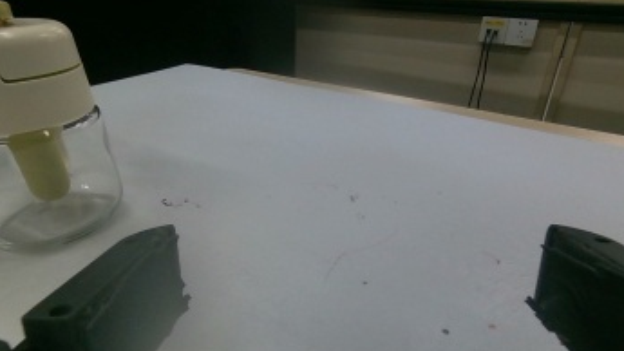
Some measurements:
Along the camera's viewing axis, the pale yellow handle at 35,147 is 21 cm out.
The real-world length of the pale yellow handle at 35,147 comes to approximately 4 cm.
